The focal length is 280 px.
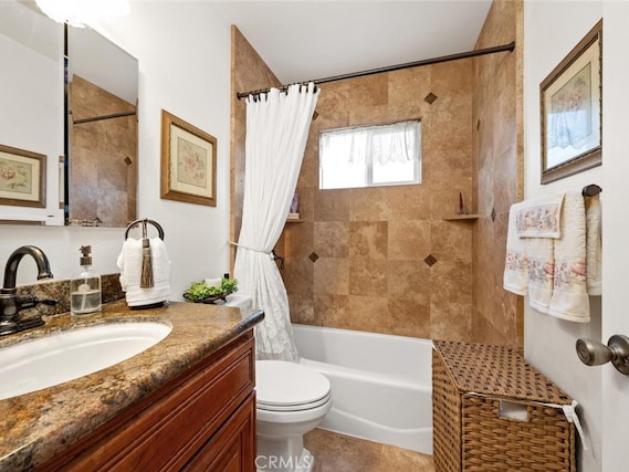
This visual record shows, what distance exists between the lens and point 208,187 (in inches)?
65.3

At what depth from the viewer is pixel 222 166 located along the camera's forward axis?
1.82 metres

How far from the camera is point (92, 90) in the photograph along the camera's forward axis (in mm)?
1016

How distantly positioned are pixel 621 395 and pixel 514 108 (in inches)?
59.2

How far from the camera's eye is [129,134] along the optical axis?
1.17m

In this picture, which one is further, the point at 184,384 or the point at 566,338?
the point at 566,338

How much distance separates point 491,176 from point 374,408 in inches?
65.0

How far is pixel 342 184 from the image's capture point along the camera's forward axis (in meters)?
2.64

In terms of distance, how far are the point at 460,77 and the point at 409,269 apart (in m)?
1.64

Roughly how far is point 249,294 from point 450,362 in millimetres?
1179

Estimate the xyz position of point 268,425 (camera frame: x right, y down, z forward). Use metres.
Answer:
(-0.21, 0.83, 1.20)

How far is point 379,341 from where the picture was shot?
2.43 m

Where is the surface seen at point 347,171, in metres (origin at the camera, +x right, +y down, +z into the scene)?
(0.30, -0.61, 2.63)

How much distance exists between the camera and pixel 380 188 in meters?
2.51

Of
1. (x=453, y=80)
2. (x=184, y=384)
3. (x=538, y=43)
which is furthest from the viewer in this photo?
(x=453, y=80)

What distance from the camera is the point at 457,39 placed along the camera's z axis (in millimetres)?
2161

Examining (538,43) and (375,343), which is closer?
(538,43)

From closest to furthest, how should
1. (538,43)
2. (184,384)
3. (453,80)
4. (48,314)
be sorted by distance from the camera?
1. (184,384)
2. (48,314)
3. (538,43)
4. (453,80)

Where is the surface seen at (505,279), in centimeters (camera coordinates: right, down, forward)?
(88, 20, 133)

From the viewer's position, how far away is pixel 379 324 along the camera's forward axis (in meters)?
2.50

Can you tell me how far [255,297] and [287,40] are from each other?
6.36ft

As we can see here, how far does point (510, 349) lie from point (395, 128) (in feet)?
6.16

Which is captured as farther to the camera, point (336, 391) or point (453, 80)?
point (453, 80)
